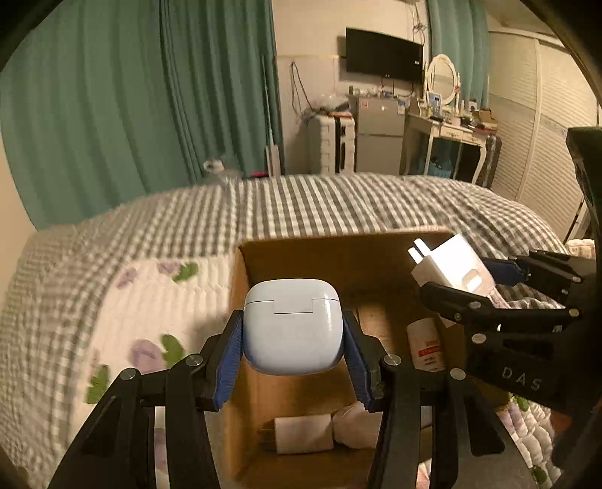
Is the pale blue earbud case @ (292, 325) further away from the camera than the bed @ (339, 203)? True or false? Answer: false
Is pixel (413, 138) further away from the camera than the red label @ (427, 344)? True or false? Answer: true
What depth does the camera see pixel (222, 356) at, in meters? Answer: 0.076 meters
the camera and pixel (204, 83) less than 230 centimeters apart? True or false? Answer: true
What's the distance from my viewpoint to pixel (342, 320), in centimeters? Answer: 10.6 centimeters
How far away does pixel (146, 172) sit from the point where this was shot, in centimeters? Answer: 117.9 centimeters
